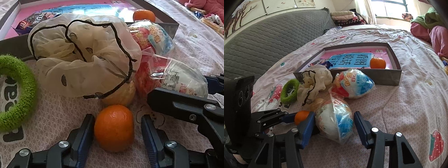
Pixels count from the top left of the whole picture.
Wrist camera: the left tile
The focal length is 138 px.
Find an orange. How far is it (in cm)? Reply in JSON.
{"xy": [114, 128], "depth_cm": 9.2}
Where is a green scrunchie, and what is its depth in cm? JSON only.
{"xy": [5, 94], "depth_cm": 10.3}
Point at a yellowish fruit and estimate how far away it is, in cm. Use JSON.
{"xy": [121, 94], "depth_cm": 11.3}
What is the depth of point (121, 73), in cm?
10.3
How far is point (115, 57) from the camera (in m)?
0.11
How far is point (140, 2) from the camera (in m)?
0.30
